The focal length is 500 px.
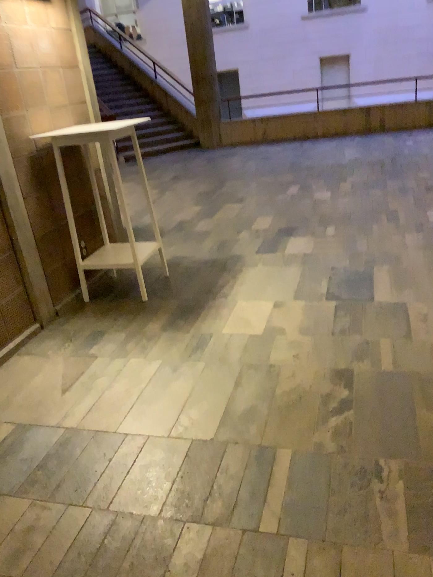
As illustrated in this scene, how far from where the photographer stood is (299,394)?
7.55ft

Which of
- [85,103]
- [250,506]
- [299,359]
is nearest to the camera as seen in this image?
[250,506]

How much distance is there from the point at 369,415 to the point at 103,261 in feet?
7.71

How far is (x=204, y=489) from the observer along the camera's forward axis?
183cm

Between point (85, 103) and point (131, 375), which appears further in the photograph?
point (85, 103)

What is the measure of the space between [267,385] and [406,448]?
0.72 metres

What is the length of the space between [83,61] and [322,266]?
2.43m

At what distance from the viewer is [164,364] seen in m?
2.69

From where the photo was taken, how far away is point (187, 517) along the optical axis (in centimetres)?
173

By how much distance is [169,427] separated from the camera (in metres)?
2.21

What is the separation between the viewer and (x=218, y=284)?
11.8 ft

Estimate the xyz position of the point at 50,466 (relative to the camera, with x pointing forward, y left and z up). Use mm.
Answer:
(2049, 683, -733)

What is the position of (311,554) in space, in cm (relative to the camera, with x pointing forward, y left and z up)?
(152, -29, -81)

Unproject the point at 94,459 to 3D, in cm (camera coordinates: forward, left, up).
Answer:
(205, 50, -71)

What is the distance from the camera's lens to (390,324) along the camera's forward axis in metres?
2.81

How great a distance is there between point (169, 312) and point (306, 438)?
1.50m

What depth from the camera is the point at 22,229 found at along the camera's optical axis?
10.0 feet

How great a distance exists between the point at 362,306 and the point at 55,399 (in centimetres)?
184

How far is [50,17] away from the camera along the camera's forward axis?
3377mm

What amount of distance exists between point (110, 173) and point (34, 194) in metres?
0.53

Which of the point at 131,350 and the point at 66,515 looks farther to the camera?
the point at 131,350

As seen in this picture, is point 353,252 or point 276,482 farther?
point 353,252

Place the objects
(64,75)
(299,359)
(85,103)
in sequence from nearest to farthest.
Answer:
1. (299,359)
2. (64,75)
3. (85,103)
